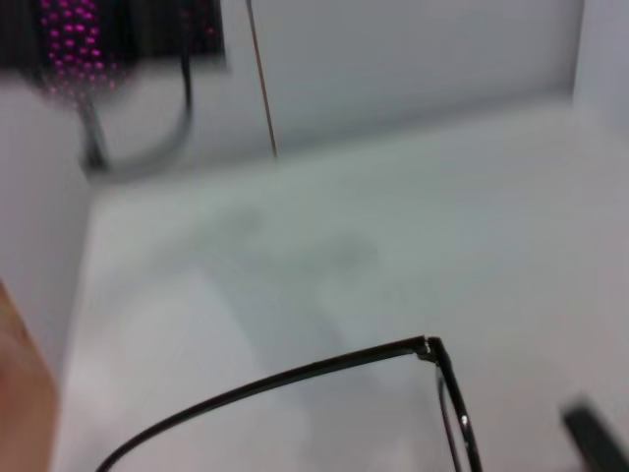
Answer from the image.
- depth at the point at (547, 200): 18.1 inches
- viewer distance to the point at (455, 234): 17.4 inches
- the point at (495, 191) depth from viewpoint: 18.7 inches
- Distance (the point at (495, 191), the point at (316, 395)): 8.9 inches
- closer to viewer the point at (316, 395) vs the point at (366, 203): The point at (316, 395)
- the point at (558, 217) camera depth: 17.5 inches
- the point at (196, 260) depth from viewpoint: 17.6 inches
